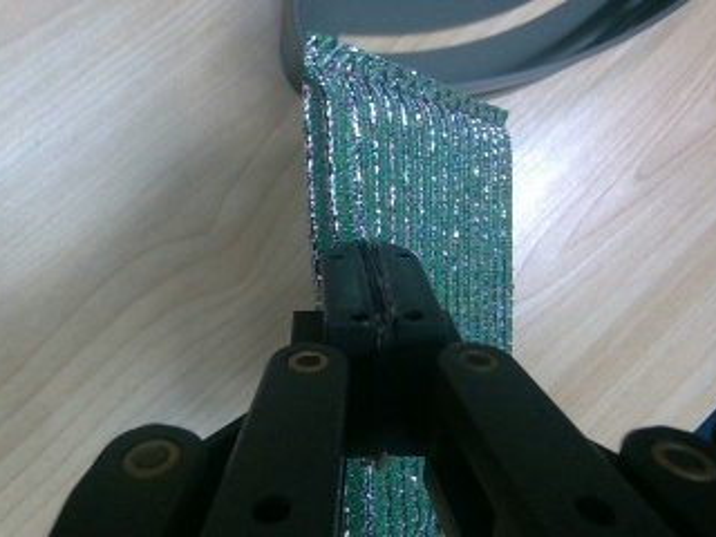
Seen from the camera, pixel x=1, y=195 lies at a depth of 17.9 cm.
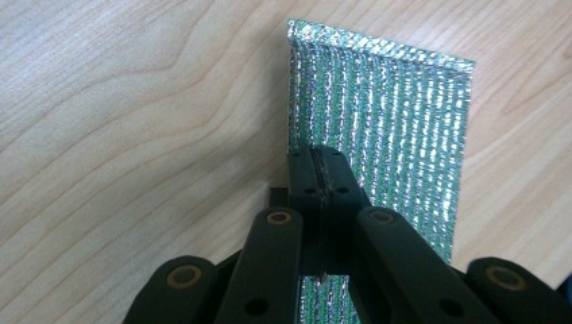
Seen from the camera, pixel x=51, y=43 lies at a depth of 10.2 cm.
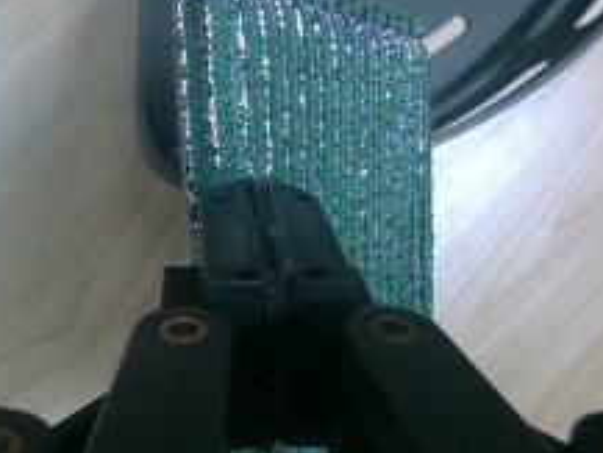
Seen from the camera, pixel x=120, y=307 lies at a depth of 22.6 cm.
